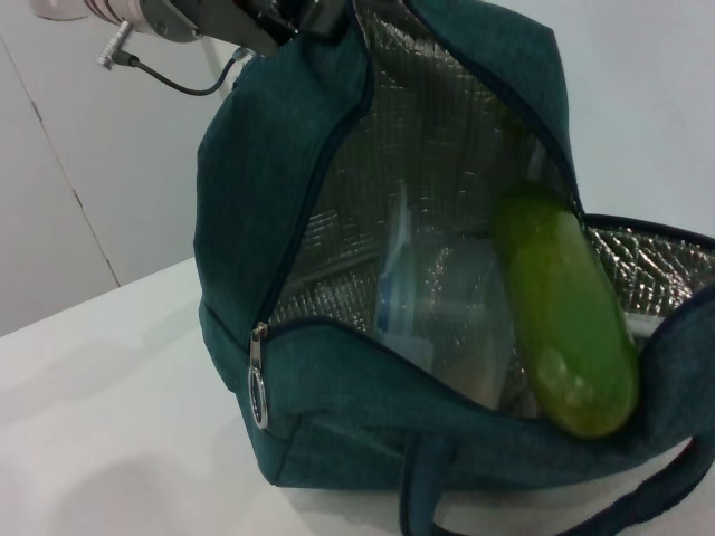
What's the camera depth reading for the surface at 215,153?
338 mm or so.
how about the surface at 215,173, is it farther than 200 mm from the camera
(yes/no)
yes
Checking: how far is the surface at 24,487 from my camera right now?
Close to 493 mm.
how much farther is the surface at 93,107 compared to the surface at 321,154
The surface at 93,107 is 1170 mm farther back.
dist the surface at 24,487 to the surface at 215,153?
Looks like 316 mm.
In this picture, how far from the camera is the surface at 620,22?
Approximately 521 mm.
